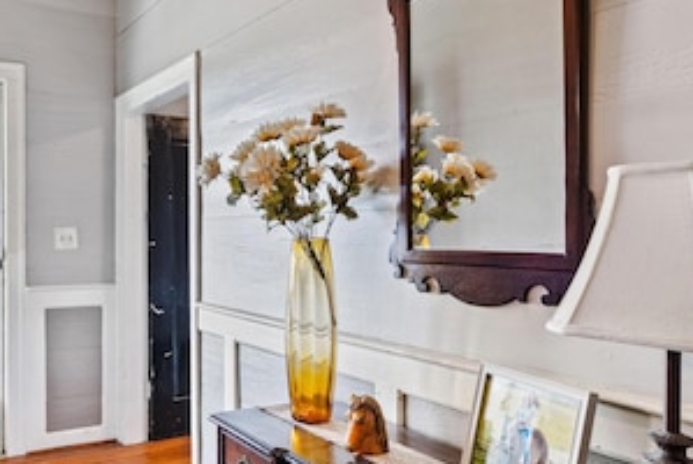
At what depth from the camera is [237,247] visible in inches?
102

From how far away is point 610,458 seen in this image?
133cm

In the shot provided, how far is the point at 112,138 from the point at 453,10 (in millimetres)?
2629

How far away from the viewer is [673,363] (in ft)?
3.29

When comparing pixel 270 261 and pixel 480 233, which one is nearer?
pixel 480 233

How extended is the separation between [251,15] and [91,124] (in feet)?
5.34

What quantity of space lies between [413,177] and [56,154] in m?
2.54

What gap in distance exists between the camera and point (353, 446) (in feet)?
5.18

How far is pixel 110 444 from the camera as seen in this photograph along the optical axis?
12.0 feet

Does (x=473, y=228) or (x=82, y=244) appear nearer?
(x=473, y=228)

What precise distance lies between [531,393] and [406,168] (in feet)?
2.16

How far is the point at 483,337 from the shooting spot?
1.57 m

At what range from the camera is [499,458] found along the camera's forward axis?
1352mm

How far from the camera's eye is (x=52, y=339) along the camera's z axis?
139 inches

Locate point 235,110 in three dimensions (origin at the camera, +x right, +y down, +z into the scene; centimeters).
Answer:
(-44, -47, 257)

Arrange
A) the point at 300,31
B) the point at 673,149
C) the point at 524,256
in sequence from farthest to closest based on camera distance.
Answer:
the point at 300,31, the point at 524,256, the point at 673,149

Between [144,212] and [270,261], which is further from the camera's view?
[144,212]

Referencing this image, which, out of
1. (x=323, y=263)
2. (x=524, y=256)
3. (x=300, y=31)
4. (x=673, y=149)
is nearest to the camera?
(x=673, y=149)

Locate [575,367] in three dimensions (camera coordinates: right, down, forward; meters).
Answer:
(0.44, 0.26, 1.37)

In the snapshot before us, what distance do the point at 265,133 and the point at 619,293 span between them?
1.07 m

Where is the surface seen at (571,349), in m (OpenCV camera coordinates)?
(0.43, 0.23, 1.38)

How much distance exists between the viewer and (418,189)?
1704 mm

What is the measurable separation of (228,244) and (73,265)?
1398mm
